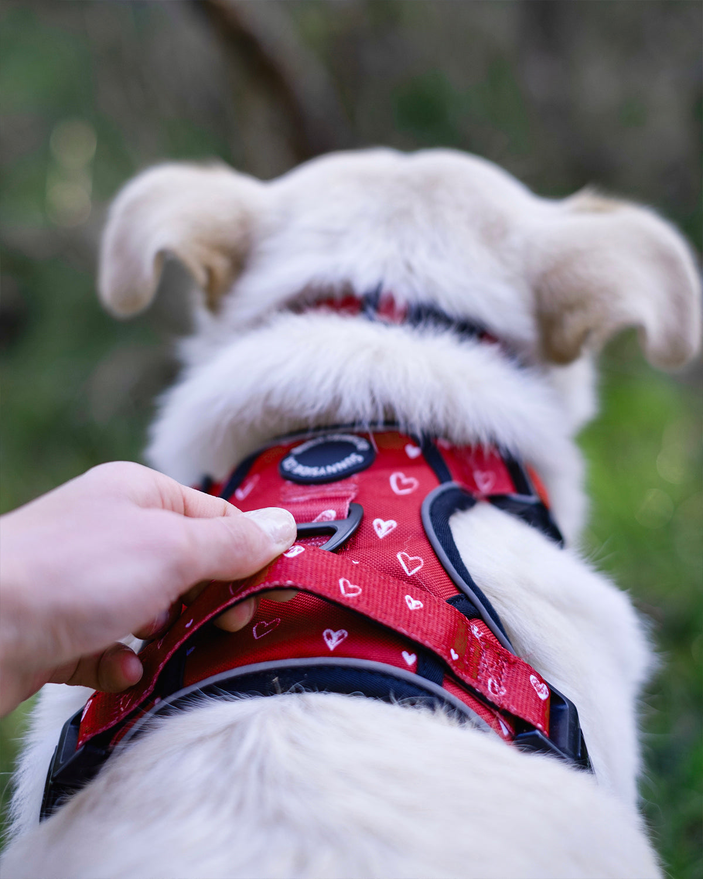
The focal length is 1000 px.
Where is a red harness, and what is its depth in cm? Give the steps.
Location: (350, 599)
Edge pixels: (68, 722), (556, 529)
Size in the image = sqrt((556 - 68)**2 + (722 - 529)**2) = 525 px
True size ~ 19.1 cm
Distance = focal length * true size / size in the image = 1000 * 19.1 / 525 = 36.4 cm
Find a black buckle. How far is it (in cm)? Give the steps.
Location: (70, 766)
Edge pixels: (42, 820), (82, 709)
Size in the image = sqrt((82 - 42)**2 + (820 - 709)**2) = 118 px
True size ~ 4.2 cm
Distance = focal length * true size / size in the image = 1000 * 4.2 / 118 = 35.6 cm
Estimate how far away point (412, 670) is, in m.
0.351
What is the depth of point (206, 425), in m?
0.511
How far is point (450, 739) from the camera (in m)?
0.334
